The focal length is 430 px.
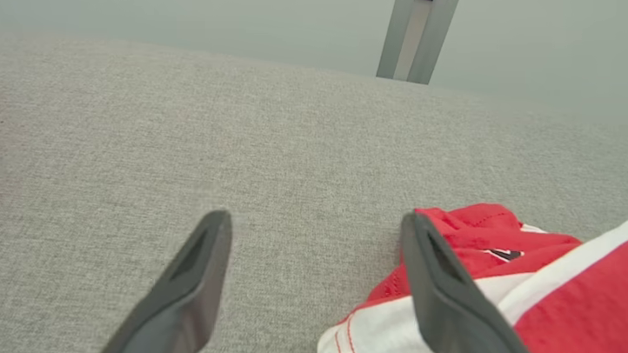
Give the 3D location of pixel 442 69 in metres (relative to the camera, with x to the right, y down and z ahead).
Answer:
(0.221, -0.185, 0.756)

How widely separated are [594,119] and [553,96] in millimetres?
374

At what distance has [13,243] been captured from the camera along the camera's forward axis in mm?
190

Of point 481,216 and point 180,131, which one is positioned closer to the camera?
point 481,216

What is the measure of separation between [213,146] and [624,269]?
22.3cm

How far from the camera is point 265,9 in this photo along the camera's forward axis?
678mm

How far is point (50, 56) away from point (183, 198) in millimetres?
227

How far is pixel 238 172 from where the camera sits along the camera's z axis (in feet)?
0.842

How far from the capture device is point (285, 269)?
20.5 cm

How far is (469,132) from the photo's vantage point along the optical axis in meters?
0.352

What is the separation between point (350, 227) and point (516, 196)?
0.409 ft

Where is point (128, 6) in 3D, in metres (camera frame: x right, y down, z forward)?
(-0.284, -0.260, 0.657)

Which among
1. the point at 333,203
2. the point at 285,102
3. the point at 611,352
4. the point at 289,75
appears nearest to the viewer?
the point at 611,352

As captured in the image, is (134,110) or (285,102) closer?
(134,110)

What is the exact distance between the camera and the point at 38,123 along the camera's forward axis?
268 mm

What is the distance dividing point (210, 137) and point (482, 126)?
230 millimetres

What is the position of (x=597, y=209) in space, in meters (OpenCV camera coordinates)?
(0.193, 0.022, 0.290)

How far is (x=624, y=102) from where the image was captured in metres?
0.816

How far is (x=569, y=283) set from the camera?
0.165 m

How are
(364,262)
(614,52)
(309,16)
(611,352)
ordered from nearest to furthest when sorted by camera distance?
(611,352)
(364,262)
(309,16)
(614,52)

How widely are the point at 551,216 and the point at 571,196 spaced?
0.037 meters

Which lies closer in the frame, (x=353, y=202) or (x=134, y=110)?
(x=353, y=202)

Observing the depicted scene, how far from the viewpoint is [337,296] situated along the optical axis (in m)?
0.197
